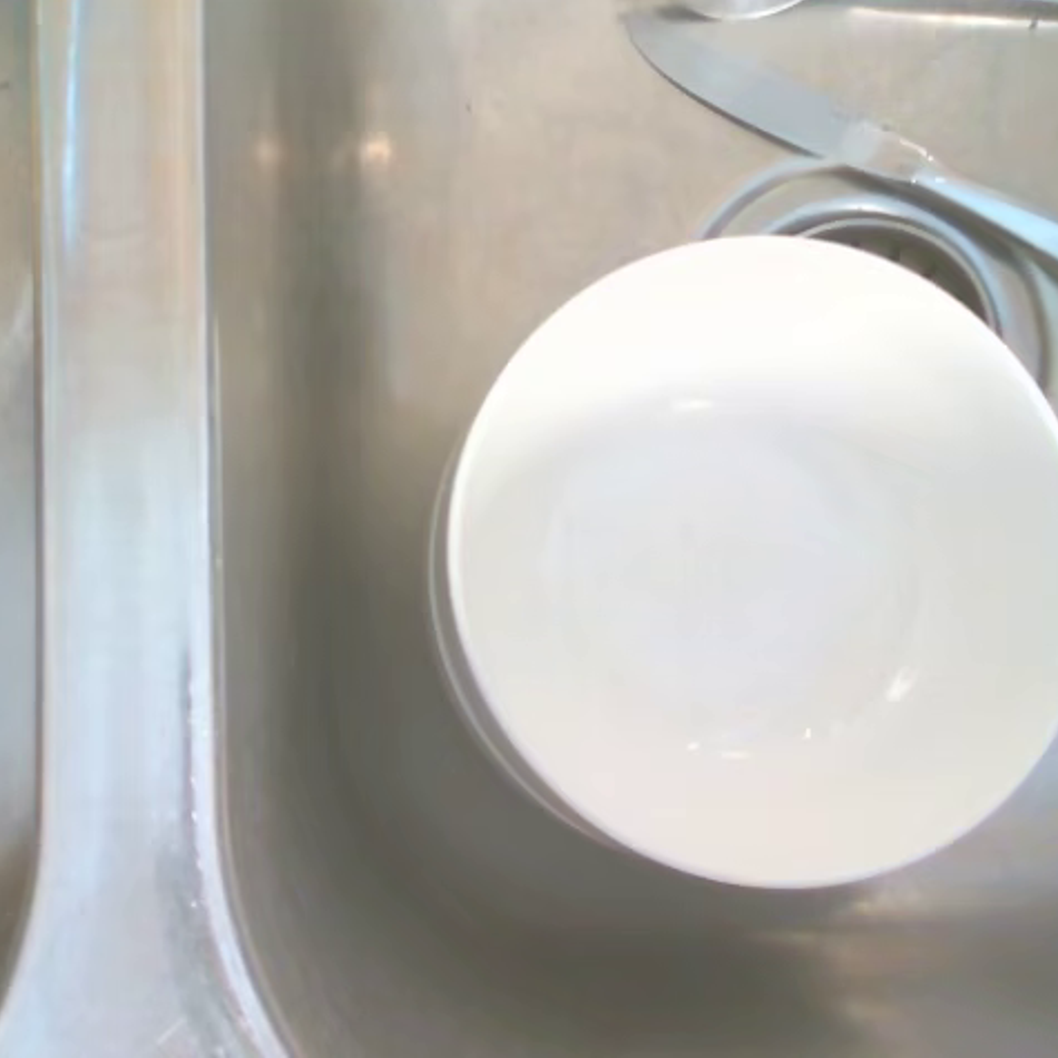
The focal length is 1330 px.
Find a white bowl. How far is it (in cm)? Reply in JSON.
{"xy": [756, 557], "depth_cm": 32.0}
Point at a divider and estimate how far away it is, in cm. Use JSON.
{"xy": [123, 526], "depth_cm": 22.8}
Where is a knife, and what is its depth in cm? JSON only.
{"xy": [834, 134], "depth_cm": 40.9}
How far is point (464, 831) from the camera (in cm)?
39.7
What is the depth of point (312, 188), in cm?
40.4
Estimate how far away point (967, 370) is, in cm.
30.3
